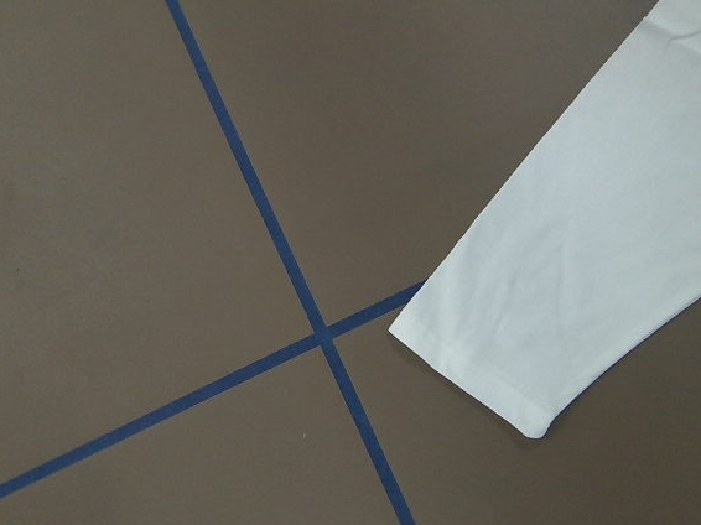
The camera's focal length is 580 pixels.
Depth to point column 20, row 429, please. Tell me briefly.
17.8 inches from the camera.

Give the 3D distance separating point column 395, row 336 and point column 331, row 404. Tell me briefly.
Looks like 2.7 inches.

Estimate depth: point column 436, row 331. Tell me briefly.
I'd estimate 16.4 inches.

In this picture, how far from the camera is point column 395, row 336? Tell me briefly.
Maybe 16.6 inches.

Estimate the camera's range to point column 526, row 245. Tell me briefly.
About 16.4 inches.

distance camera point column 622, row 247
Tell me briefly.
16.0 inches from the camera.

